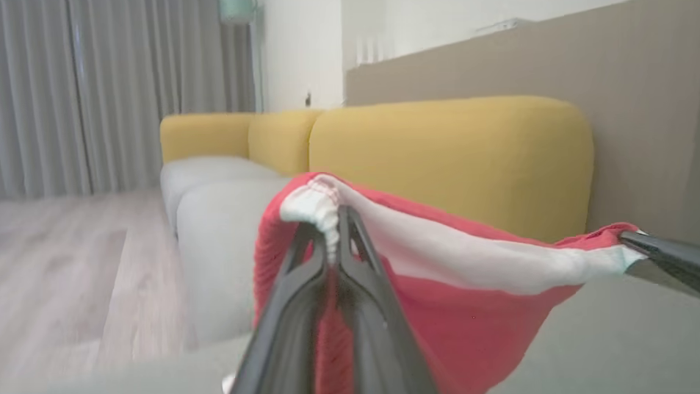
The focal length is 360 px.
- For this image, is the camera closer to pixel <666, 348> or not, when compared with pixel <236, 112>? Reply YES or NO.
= YES
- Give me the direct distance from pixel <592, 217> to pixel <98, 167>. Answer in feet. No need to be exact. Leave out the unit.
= 12
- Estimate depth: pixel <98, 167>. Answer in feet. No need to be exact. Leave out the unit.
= 10
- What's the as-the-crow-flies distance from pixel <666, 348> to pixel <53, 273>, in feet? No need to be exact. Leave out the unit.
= 6
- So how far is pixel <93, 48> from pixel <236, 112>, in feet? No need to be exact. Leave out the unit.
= 4
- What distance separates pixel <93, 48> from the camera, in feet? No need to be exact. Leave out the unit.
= 10
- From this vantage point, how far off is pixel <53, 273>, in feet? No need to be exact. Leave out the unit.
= 5
